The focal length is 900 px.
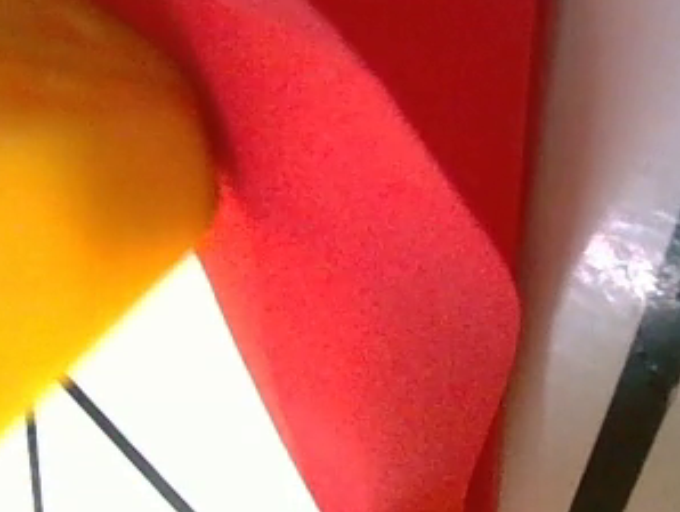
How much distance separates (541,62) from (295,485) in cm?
5.8

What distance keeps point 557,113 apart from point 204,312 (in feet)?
0.181

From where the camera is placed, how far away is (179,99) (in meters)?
0.080

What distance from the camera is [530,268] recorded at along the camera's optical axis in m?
0.066

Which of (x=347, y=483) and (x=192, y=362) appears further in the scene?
(x=192, y=362)

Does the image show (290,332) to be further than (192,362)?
No

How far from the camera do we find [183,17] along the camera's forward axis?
80 mm

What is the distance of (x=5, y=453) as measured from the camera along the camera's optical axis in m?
0.179

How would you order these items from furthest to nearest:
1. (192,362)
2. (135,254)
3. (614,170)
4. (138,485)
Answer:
(138,485)
(192,362)
(135,254)
(614,170)

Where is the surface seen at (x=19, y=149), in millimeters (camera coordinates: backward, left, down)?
(-70, 25, -8)

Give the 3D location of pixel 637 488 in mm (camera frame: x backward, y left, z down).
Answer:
(-65, -22, 17)

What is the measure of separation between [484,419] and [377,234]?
1.7 cm

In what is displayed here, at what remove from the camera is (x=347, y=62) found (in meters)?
0.068

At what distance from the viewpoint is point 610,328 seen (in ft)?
0.204

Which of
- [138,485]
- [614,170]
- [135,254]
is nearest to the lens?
[614,170]

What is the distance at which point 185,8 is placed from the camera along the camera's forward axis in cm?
7.9

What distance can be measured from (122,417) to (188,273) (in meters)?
0.037

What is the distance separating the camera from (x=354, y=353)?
3.15 inches

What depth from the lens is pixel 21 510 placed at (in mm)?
183

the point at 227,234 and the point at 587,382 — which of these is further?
the point at 227,234

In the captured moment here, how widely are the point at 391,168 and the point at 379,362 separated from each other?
18 mm

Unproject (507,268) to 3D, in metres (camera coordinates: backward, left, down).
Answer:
(-0.066, -0.012, 0.001)
